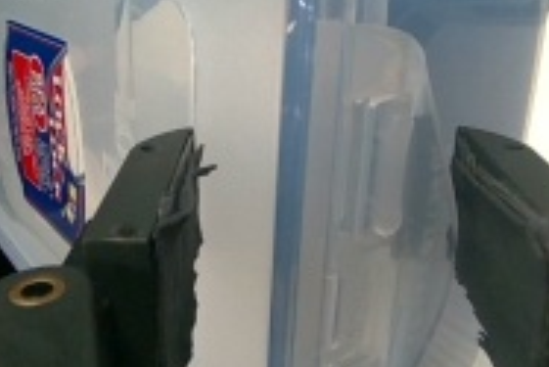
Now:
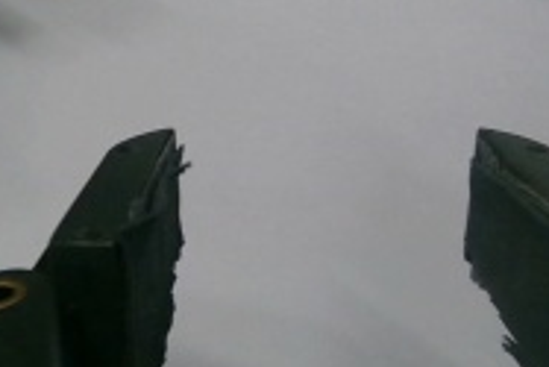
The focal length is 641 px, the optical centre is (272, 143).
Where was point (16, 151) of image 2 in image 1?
out of view
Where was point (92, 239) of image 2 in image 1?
on the gripper
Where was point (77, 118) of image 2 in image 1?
out of view
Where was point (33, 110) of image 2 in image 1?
out of view
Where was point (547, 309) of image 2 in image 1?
on the gripper
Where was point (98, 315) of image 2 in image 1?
on the gripper
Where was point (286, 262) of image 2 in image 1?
out of view
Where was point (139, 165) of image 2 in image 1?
on the gripper
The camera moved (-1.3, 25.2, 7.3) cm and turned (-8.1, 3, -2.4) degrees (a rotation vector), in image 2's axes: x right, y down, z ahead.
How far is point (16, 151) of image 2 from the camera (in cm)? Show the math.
Match in image 1: out of view, so can't triangulate
Estimated depth ≈ 28.3 cm
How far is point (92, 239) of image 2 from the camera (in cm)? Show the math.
Match in image 1: it moves with the camera, so can't triangulate
Estimated depth ≈ 7.2 cm
